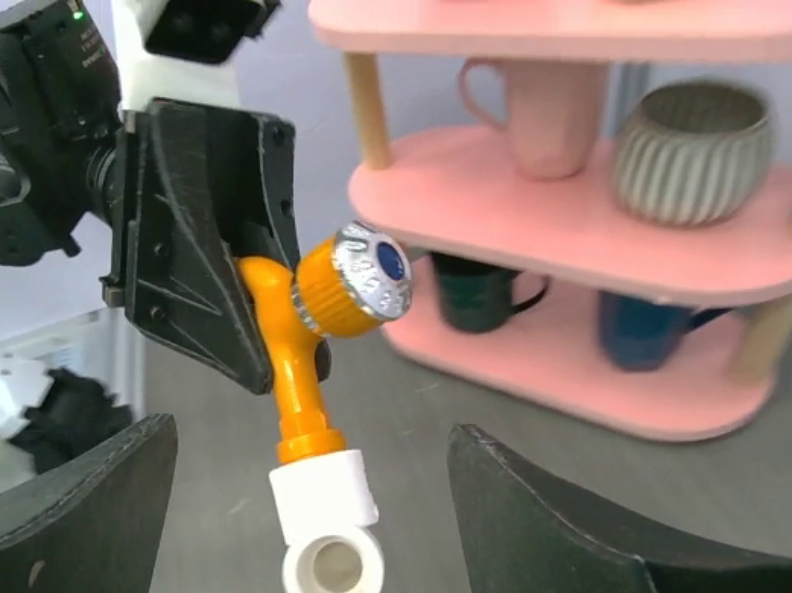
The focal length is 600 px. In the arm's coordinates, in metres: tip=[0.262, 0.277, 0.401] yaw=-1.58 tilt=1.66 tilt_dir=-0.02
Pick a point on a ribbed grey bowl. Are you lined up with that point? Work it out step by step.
Ribbed grey bowl: pixel (690, 143)
Going straight down, the gripper lands at: (353, 585)
Error right in the image ≈ 0.232 m
Error up in the image ≈ 0.286 m
Image right, in the arm's axes = (cos(yaw), sin(yaw)) = (cos(-1.58), sin(-1.58)) = (-0.009, -1.000)
Image up, in the arm's axes = (-sin(yaw), cos(yaw)) = (1.000, -0.009)
Move = error right · image right + error up · image up = 0.232 · (-0.009, -1.000) + 0.286 · (1.000, -0.009) = (0.284, -0.235) m
New position = tip + move = (0.262, 0.277) + (0.284, -0.235) = (0.546, 0.042) m
Distance to move = √(0.284² + (-0.235)²) = 0.369 m
Lined up (within 0.02 m)? 0.369 ≥ 0.02, so no
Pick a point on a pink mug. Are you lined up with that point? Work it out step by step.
Pink mug: pixel (546, 107)
Going straight down, the gripper lands at: (353, 585)
Error right in the image ≈ 0.164 m
Error up in the image ≈ 0.378 m
Image right, in the arm's axes = (cos(yaw), sin(yaw)) = (cos(-1.58), sin(-1.58)) = (-0.009, -1.000)
Image up, in the arm's axes = (-sin(yaw), cos(yaw)) = (1.000, -0.009)
Move = error right · image right + error up · image up = 0.164 · (-0.009, -1.000) + 0.378 · (1.000, -0.009) = (0.377, -0.167) m
New position = tip + move = (0.262, 0.277) + (0.377, -0.167) = (0.639, 0.110) m
Distance to move = √(0.377² + (-0.167)²) = 0.412 m
Lined up (within 0.02 m)? 0.412 ≥ 0.02, so no
